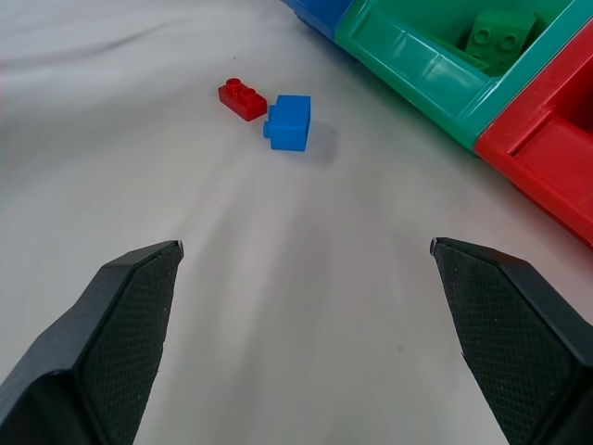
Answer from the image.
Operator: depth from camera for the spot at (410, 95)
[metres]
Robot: 0.195 m
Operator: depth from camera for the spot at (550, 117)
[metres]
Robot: 0.151 m
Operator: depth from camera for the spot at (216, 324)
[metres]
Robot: 0.146 m
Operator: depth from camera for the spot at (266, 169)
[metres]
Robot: 0.205 m
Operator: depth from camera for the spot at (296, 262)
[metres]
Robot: 0.163 m
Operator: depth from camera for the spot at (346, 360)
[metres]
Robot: 0.133 m
